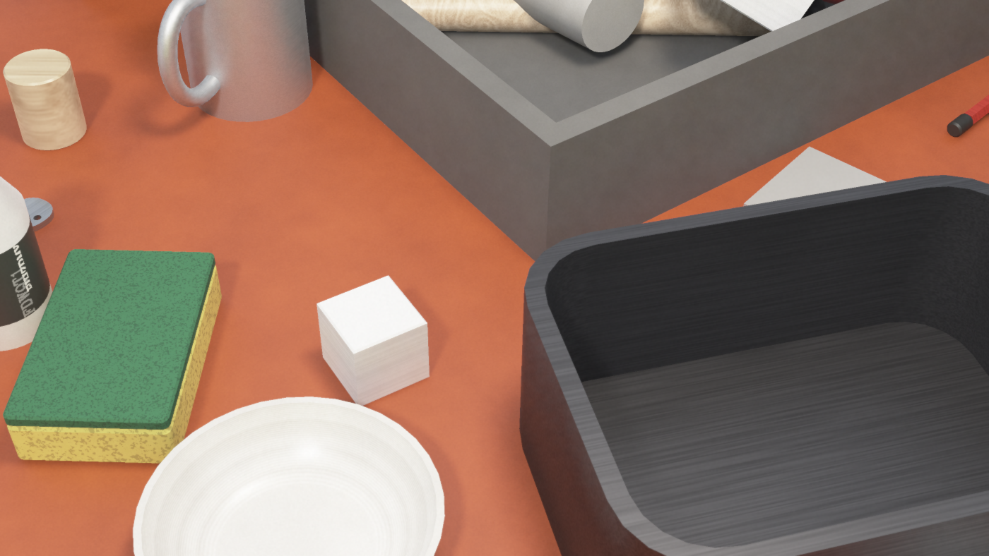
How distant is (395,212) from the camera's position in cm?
65.7

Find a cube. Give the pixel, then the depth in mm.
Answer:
(374, 340), 541 mm

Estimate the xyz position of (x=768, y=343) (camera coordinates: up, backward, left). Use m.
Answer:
(-0.030, -0.584, -0.124)

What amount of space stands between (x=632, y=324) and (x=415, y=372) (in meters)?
0.098

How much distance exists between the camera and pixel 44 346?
0.546m

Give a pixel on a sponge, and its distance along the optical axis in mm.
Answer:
(116, 357), 542 mm

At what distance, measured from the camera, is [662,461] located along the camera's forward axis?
0.535 m

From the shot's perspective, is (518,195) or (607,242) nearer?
(607,242)

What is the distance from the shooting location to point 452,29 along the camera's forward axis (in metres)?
0.771

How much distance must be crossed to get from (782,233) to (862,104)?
0.695ft

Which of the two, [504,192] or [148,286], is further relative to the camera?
[504,192]

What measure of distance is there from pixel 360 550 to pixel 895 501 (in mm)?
216

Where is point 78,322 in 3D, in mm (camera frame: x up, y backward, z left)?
(-19, -557, 180)

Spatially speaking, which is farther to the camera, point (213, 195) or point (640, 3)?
point (640, 3)

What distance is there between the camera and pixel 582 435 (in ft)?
1.445

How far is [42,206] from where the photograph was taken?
65.3cm

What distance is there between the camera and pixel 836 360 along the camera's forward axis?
22.79 inches

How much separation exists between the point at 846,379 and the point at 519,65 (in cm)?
28.7

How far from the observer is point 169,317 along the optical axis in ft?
1.836
